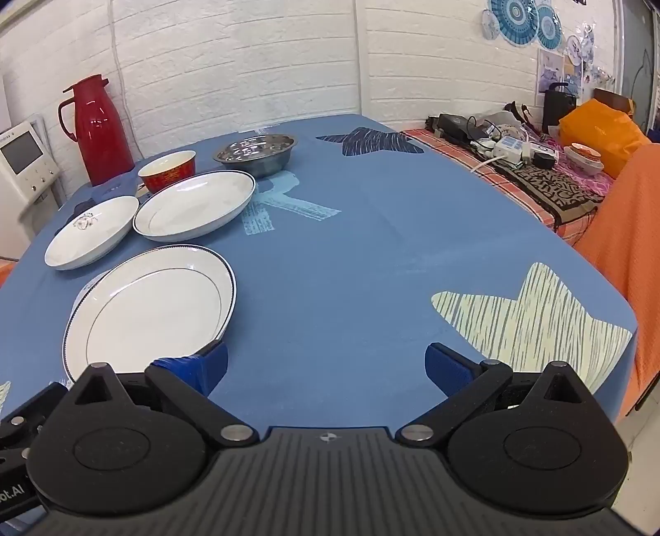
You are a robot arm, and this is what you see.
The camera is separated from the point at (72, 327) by 21.0 cm.
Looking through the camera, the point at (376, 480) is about 4.4 cm away.
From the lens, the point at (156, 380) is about 7.3 cm away.
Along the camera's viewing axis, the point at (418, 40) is 74.7 cm out.
